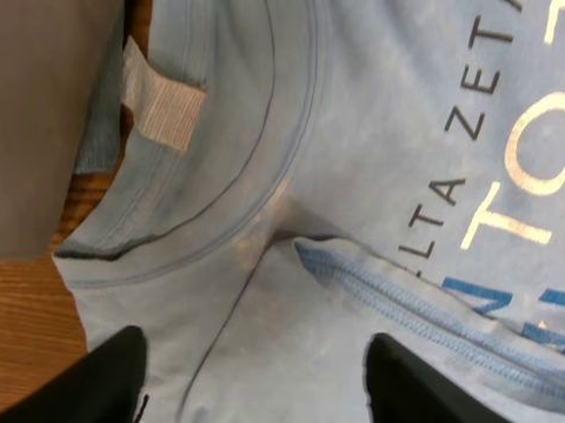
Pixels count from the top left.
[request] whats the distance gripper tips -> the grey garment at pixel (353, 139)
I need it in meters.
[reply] I'd put it at 0.099 m.
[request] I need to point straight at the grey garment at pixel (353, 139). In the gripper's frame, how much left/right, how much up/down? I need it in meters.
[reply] It's 0.040 m right and 0.030 m up.
